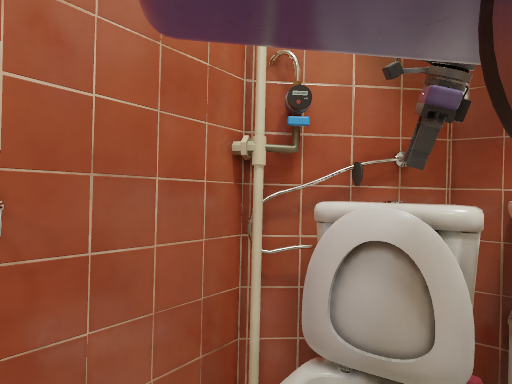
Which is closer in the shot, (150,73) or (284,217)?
(150,73)

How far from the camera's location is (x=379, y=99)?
1082mm

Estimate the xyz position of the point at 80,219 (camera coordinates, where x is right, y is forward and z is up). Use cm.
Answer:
(-32.7, 66.4, -5.1)

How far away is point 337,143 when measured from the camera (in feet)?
3.51

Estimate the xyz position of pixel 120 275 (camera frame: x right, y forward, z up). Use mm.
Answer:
(-279, 732, -172)

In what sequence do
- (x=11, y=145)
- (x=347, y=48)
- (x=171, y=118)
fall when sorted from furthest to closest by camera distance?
(x=171, y=118)
(x=11, y=145)
(x=347, y=48)

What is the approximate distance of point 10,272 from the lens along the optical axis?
1.884 feet

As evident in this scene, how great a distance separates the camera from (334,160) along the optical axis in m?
1.07

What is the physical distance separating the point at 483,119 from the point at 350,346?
0.77m

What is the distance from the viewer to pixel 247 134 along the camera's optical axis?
1.05m

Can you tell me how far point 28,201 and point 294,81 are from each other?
2.361 feet

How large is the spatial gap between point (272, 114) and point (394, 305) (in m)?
0.61

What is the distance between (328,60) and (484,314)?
87.9 centimetres

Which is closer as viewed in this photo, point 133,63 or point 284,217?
point 133,63

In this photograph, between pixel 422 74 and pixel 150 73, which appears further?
pixel 422 74

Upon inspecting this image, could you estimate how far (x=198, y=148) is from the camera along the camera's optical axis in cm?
90.1

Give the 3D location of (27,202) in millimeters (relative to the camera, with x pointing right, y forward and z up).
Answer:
(-380, 592, -17)

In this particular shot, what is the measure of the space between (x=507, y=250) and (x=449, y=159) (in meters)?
0.30

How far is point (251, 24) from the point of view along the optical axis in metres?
0.17

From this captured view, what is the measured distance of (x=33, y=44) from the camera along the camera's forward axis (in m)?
0.60

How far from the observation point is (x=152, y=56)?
0.79 metres

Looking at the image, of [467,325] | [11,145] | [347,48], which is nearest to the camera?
[347,48]

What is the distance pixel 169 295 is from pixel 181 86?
0.50m
